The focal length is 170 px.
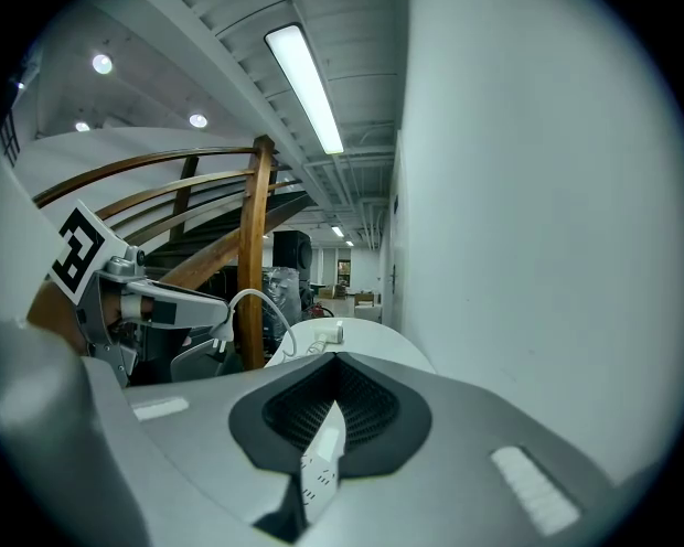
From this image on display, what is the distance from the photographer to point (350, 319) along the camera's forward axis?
1017 millimetres

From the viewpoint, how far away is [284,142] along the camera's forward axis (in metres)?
1.363

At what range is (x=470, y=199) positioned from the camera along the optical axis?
30.0 centimetres

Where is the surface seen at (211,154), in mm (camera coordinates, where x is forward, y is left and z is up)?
(783, 849, 778)

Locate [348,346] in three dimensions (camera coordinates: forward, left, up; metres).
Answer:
(0.637, -0.025, -0.293)

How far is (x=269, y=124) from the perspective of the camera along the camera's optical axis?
1098mm

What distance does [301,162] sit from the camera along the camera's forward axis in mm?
1761

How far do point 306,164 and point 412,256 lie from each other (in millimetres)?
1681

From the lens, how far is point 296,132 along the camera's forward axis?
1439 millimetres

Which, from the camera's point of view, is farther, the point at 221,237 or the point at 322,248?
the point at 322,248

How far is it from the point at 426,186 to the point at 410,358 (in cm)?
66.5

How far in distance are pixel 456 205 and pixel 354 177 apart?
1968mm

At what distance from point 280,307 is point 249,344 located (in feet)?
1.778

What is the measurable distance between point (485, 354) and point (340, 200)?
307.5cm

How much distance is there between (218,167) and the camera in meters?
1.884

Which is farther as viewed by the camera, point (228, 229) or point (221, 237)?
point (228, 229)

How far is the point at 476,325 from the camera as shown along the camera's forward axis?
279 mm

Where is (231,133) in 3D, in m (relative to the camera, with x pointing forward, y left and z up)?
(1.559, 1.440, 1.833)

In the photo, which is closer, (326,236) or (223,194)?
(223,194)

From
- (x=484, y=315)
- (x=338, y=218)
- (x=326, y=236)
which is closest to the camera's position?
(x=484, y=315)

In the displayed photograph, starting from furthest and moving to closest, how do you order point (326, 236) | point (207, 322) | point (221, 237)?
point (326, 236) > point (221, 237) > point (207, 322)

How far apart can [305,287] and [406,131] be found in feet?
8.121

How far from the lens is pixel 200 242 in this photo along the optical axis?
4.106 feet
